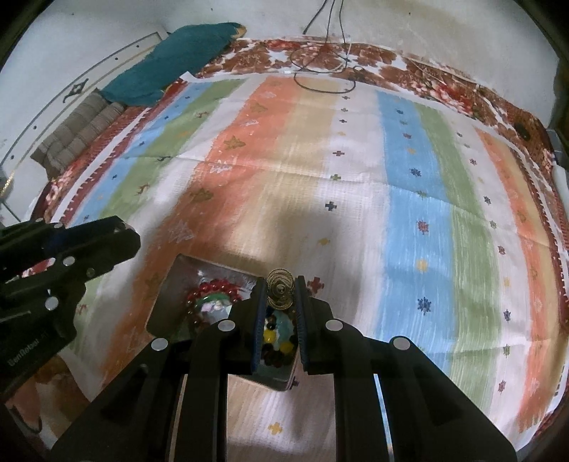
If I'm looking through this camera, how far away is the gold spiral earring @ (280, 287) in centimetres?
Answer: 11.8 centimetres.
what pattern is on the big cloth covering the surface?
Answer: pastel stripes with small stars
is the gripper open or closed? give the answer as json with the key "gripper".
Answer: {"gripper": "closed"}
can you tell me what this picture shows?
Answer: a black gripper is holding a small gold spiral piece above a box of colourful beaded jewellery, on a bed-like surface covered with a striped cloth.
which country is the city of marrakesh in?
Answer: marrakesh is in morocco.
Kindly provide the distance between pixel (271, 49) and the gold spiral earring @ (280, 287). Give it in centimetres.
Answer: 91.9 centimetres.
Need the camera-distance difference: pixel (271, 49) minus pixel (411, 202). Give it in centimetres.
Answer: 35.1 centimetres.
